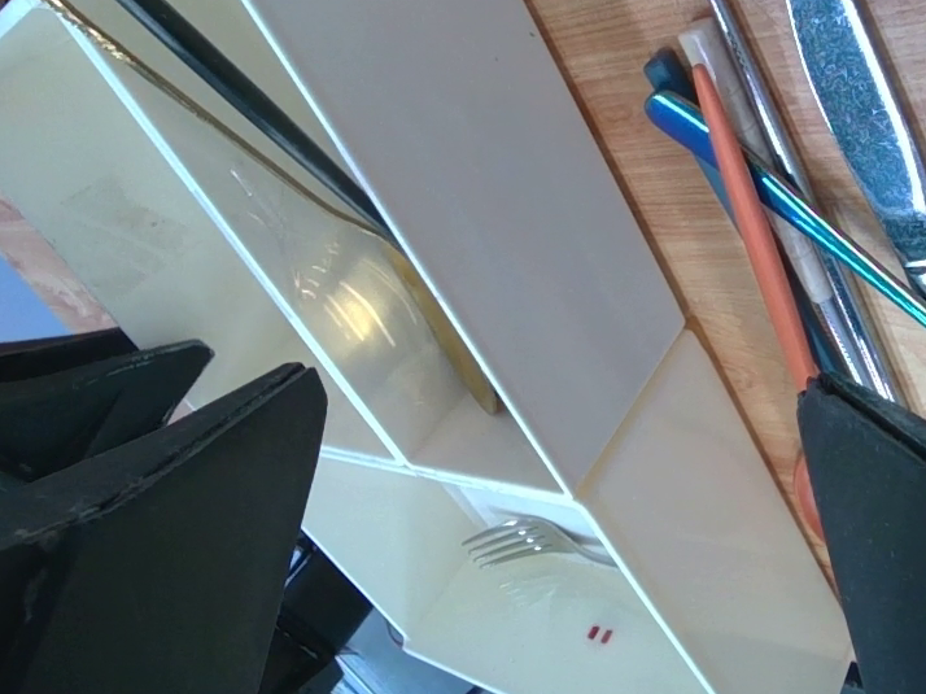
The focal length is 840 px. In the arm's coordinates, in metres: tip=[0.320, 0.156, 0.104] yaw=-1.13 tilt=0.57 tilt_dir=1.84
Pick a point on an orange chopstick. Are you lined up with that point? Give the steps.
Orange chopstick: pixel (729, 149)
Going straight down, the gripper lands at: (735, 153)
Offset right in the picture: about -0.002 m
Offset up in the picture: about 0.001 m
Picture right, in the arm's axes = (cos(yaw), sin(yaw)) = (cos(-1.13), sin(-1.13)) = (0.427, -0.904)
Picture up, in the arm's axes = (-sin(yaw), cos(yaw)) = (0.904, 0.427)
Move = offset right * picture right + offset up * picture up = -0.002 * (0.427, -0.904) + 0.001 * (0.904, 0.427) = (0.000, 0.002) m
Target = tip + move = (0.320, 0.156) + (0.000, 0.002) = (0.320, 0.158) m
Distance to move = sqrt(0.000^2 + 0.002^2) = 0.002 m
Lined up (within 0.02 m)? 0.002 < 0.02, so yes
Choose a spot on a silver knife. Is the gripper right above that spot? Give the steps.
Silver knife: pixel (850, 78)
Going straight down, the gripper lands at: (735, 153)
Offset right in the picture: about 0.019 m
Offset up in the picture: about 0.021 m
Picture right, in the arm's axes = (cos(yaw), sin(yaw)) = (cos(-1.13), sin(-1.13)) = (0.427, -0.904)
Picture up, in the arm's axes = (-sin(yaw), cos(yaw)) = (0.904, 0.427)
Move = offset right * picture right + offset up * picture up = 0.019 * (0.427, -0.904) + 0.021 * (0.904, 0.427) = (0.027, -0.008) m
Target = tip + move = (0.320, 0.156) + (0.027, -0.008) = (0.347, 0.148) m
Distance to move = sqrt(0.027^2 + (-0.008)^2) = 0.028 m
Lined up (within 0.02 m)? 0.028 >= 0.02, so no
